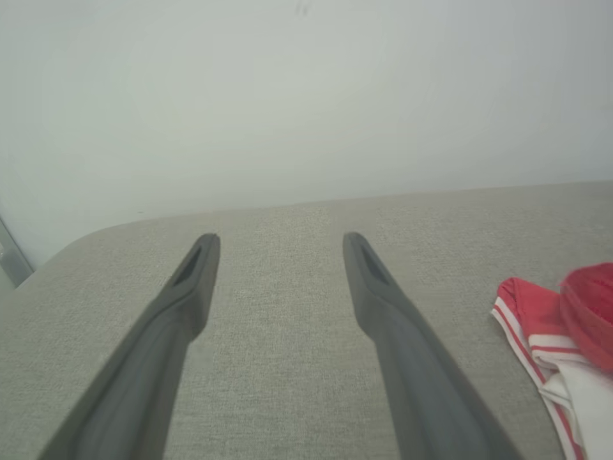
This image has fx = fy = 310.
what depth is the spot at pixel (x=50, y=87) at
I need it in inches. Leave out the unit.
20.4

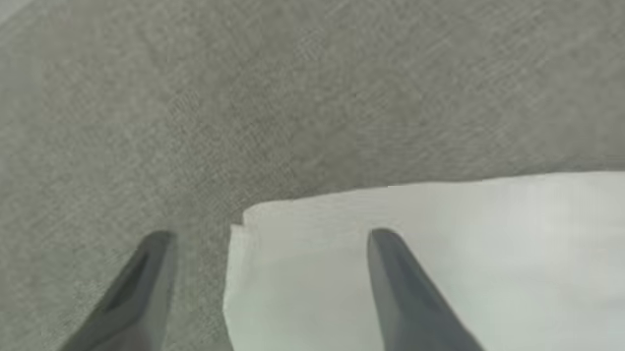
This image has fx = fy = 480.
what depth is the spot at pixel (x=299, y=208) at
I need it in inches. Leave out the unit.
5.9

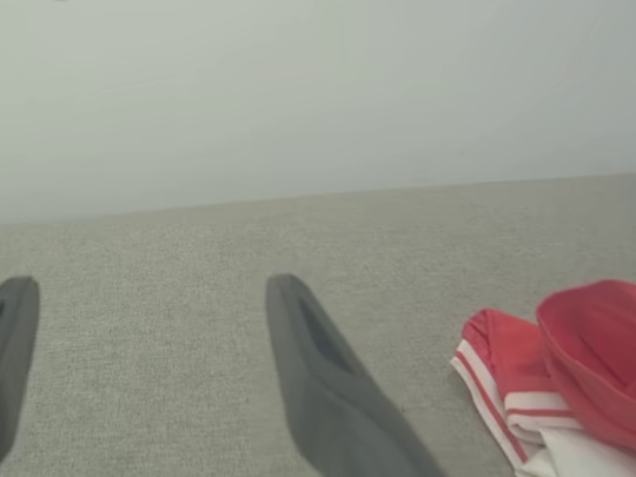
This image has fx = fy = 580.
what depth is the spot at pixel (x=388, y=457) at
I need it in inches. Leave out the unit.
2.9

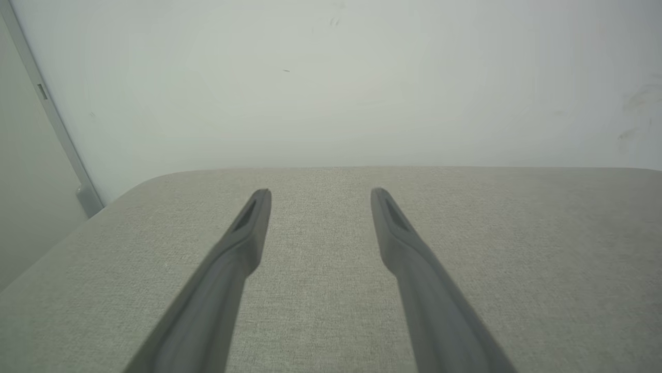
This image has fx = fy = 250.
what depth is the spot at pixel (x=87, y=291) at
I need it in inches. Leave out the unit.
9.6

